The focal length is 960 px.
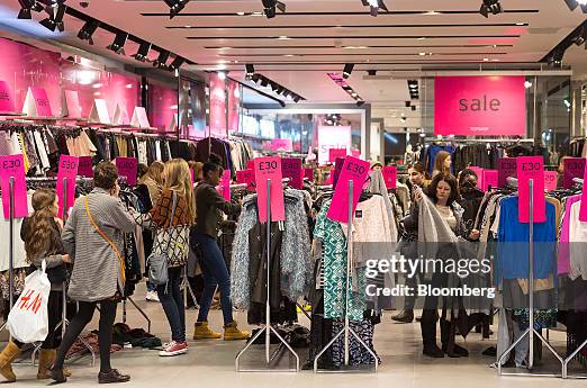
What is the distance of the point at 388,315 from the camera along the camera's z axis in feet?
33.2

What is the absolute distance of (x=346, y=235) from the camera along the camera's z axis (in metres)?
6.98

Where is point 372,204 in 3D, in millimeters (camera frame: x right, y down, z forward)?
(585, 75, 7092)

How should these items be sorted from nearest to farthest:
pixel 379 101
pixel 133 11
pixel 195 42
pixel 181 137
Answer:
pixel 133 11
pixel 195 42
pixel 181 137
pixel 379 101

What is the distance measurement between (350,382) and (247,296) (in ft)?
3.40

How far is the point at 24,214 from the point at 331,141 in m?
15.9

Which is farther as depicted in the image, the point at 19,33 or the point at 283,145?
the point at 283,145

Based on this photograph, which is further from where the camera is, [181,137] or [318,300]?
[181,137]

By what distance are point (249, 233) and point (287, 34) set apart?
5.79m

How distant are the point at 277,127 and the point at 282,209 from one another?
1941cm

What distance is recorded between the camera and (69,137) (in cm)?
1245

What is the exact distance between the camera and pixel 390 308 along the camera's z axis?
715 cm

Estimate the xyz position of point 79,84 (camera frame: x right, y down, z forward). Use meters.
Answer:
(-3.16, -1.61, 14.17)

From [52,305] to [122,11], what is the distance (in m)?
4.83

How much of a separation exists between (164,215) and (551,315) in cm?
310

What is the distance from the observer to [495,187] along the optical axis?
841cm

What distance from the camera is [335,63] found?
51.9 ft

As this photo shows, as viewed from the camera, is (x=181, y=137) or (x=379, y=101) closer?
(x=181, y=137)

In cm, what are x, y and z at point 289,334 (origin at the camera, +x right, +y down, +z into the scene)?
(-3, 120, 817)

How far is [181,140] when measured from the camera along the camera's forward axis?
1705 cm

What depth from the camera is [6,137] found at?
10642mm

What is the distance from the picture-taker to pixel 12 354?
6.70m

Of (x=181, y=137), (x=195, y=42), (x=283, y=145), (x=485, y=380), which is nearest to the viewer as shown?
(x=485, y=380)
